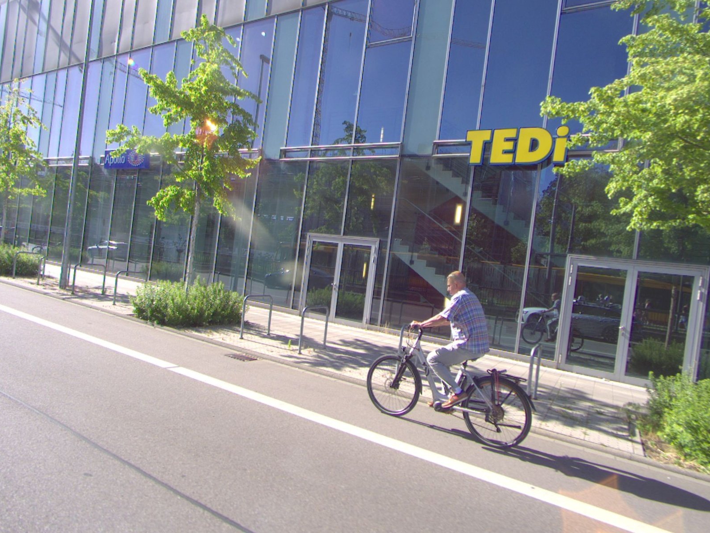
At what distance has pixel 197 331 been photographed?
9.11 meters

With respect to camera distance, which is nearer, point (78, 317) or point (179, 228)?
point (78, 317)

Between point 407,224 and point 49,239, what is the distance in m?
17.0

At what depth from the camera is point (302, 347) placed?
318 inches

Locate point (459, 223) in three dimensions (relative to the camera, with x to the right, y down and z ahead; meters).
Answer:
(3.26, -1.27, 13.76)

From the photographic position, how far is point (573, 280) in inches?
374

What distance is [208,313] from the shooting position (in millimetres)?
9652

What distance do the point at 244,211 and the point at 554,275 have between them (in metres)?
13.6

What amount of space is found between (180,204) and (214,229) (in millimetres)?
4171

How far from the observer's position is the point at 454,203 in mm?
13817

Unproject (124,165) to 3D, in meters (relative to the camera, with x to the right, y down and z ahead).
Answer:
(-9.29, -3.88, 17.47)

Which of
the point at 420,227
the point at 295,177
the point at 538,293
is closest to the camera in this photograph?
the point at 538,293

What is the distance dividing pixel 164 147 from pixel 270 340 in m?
5.12

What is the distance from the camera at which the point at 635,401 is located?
752 cm

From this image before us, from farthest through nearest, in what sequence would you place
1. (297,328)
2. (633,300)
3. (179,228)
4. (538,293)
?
(179,228)
(297,328)
(538,293)
(633,300)

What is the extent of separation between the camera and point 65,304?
10.5 metres

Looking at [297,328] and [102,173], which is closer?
[297,328]

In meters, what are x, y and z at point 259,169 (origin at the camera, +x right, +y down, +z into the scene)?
(-3.09, -3.02, 14.22)

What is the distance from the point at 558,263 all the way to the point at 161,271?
683 inches

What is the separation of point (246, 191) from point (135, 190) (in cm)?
444

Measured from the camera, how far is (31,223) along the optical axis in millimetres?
21706

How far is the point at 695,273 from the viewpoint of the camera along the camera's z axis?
8517 mm

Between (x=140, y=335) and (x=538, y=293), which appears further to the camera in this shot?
(x=538, y=293)
